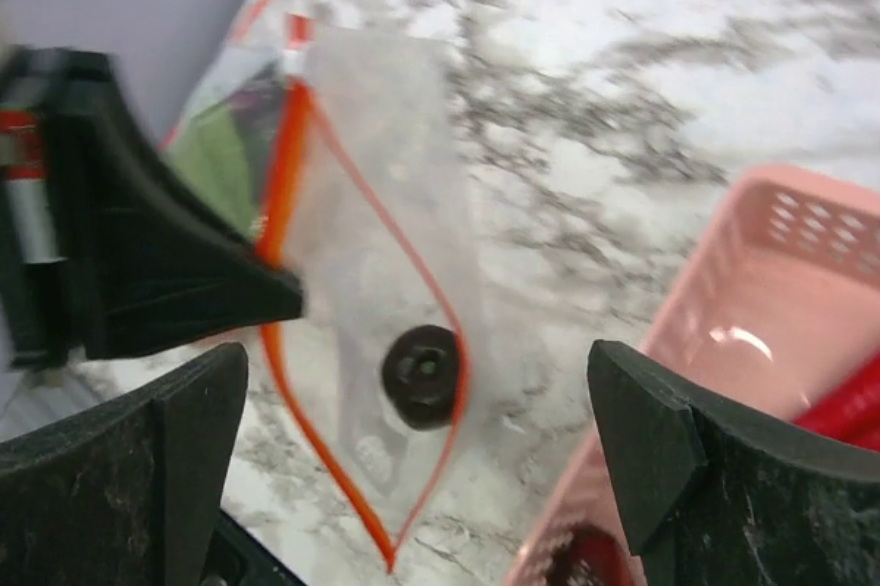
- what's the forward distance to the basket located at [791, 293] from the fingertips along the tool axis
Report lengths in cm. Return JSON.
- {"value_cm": 12.0}
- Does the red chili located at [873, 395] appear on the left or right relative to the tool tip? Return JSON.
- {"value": "right"}
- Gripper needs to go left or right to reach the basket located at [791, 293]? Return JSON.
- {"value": "right"}
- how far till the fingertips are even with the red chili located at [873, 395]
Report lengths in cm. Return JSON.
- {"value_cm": 4.9}
